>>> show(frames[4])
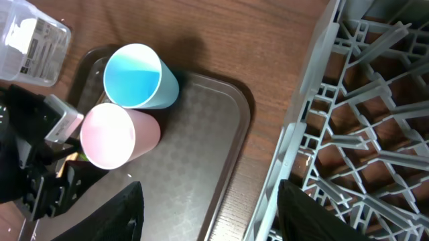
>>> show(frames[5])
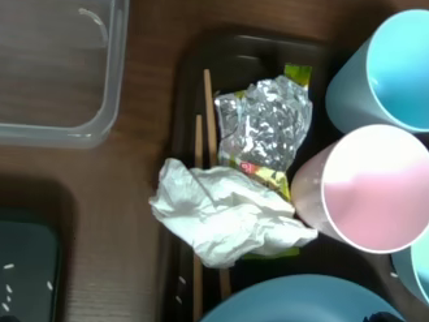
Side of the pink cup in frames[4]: left.
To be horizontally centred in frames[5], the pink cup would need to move left.
